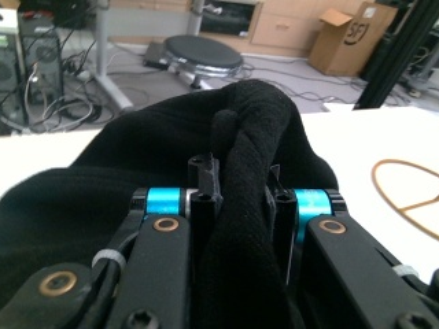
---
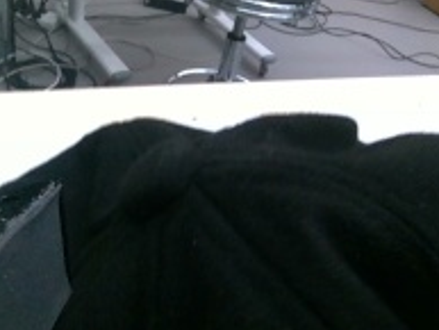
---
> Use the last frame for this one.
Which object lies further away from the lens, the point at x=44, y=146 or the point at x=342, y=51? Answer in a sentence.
The point at x=342, y=51 is more distant.
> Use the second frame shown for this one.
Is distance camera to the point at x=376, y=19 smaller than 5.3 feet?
no
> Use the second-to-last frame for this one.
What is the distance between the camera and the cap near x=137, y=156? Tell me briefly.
Maybe 0.6 feet.
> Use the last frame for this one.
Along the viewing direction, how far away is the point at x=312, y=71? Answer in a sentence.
The depth is 6.3 feet.
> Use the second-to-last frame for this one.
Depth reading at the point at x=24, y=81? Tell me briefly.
Roughly 3.9 feet from the viewpoint.
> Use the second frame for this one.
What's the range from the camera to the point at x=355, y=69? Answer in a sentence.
That's 6.7 feet.
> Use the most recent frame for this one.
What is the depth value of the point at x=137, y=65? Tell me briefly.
Somewhere near 5.5 feet.
